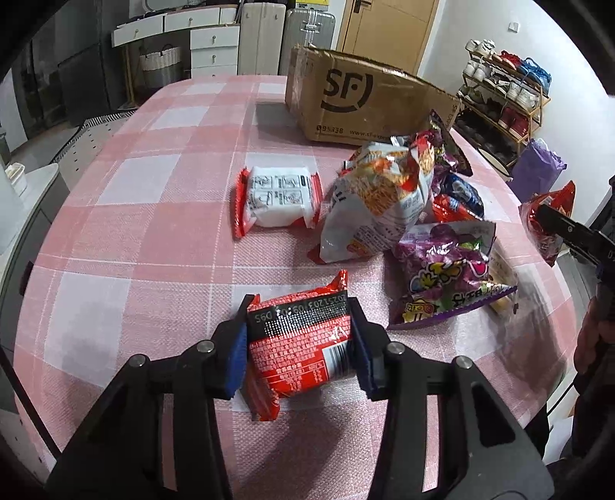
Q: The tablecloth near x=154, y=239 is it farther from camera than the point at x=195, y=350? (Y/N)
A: Y
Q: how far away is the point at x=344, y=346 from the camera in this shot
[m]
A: Maybe 0.097 meters.
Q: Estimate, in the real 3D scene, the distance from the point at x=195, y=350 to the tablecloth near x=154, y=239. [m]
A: I'd say 0.137 meters.
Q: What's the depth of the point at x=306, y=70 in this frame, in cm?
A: The depth is 25.2 centimeters.
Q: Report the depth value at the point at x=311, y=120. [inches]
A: About 10.7 inches.
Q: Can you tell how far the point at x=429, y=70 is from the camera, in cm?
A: It's 222.4 centimeters away.
